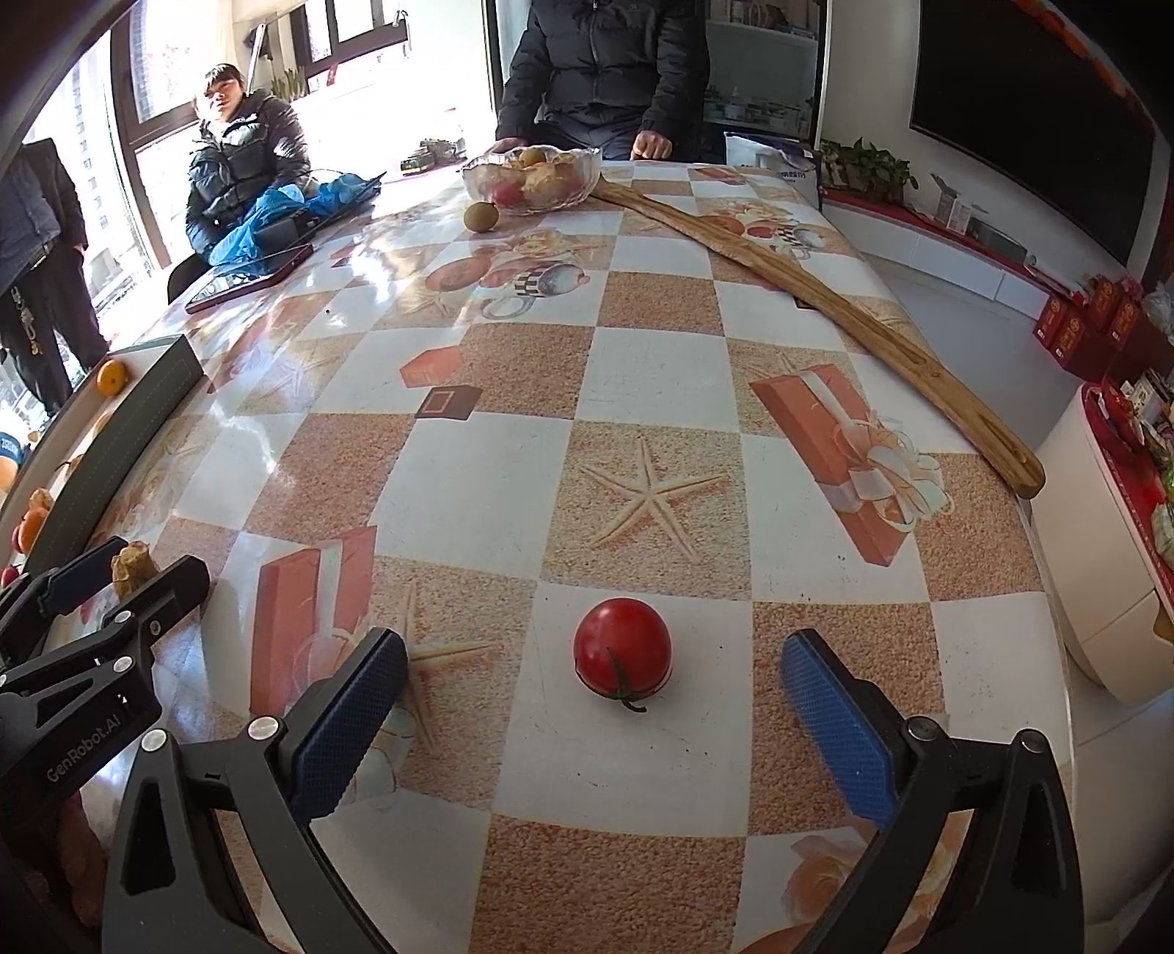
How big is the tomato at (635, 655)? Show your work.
Real size ≈ 2.5 cm
Opposite edges: (577, 626), (671, 674)
Size in pixels = √((671 − 577)² + (674 − 626)²) = 106 px
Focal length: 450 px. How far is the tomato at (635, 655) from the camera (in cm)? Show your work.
Distance = focal length × real size / size in pixels = 450 × 2.5 / 106 = 10.6 cm
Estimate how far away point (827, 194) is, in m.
1.306
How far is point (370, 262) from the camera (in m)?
0.287
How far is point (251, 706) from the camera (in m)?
0.101
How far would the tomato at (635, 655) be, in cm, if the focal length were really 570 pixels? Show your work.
Distance = focal length × real size / size in pixels = 570 × 2.5 / 106 = 13.4 cm
